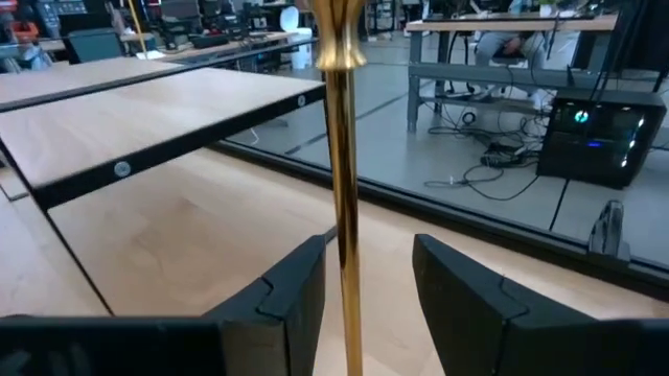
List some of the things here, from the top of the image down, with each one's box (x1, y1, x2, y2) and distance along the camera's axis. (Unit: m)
wooden desk: [407, 13, 617, 31], 2.018 m
office chair: [64, 28, 124, 65], 1.772 m
wooden desk: [158, 32, 295, 62], 2.217 m
wooden desk: [0, 57, 178, 103], 0.394 m
wooden desk: [0, 69, 323, 188], 0.191 m
black metal bracket: [33, 86, 325, 209], 0.149 m
black computer tower: [537, 90, 666, 189], 1.828 m
wooden desk: [52, 150, 669, 376], 0.348 m
black cable: [423, 162, 539, 202], 2.063 m
wooden desk: [0, 194, 106, 316], 0.309 m

